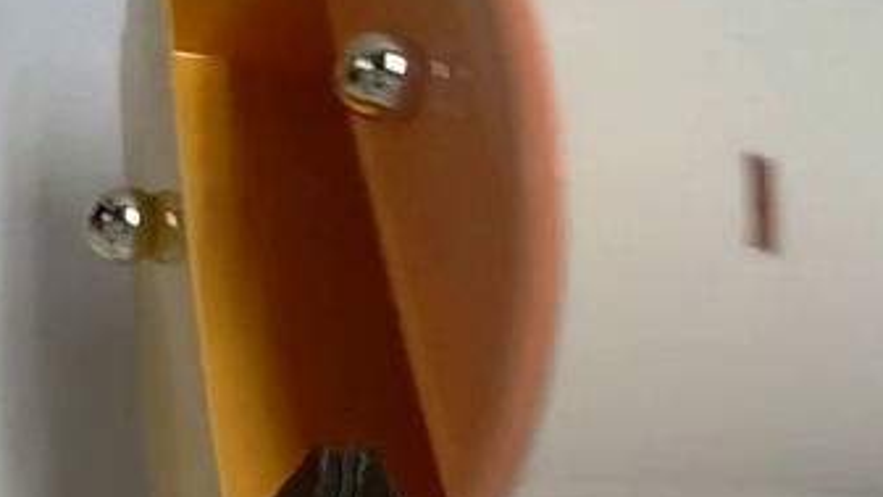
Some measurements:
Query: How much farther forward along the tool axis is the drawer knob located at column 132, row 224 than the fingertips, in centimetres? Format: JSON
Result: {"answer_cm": 13.4}
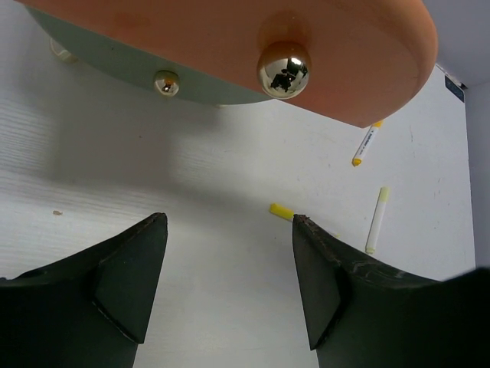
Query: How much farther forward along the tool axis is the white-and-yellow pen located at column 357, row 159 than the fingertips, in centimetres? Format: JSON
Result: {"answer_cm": 26.1}
